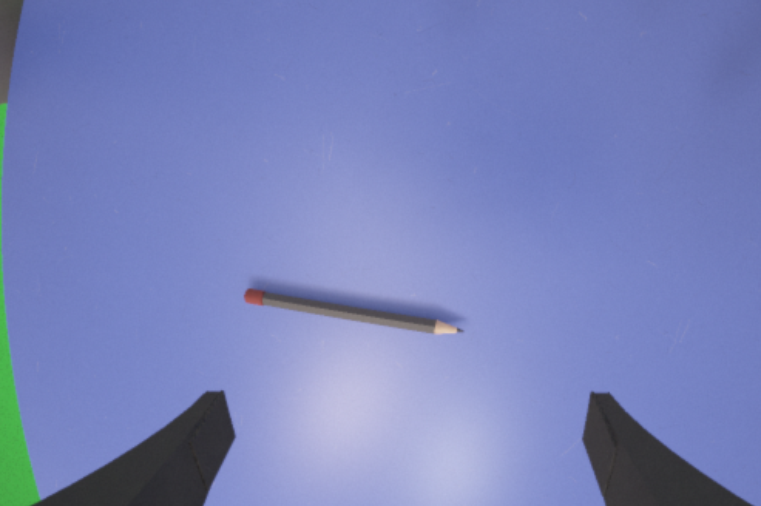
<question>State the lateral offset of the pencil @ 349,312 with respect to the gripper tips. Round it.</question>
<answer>0.03 m left</answer>
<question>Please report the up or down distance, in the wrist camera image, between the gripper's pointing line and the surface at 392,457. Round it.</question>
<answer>0.11 m down</answer>
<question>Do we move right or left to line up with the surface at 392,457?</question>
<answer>left</answer>
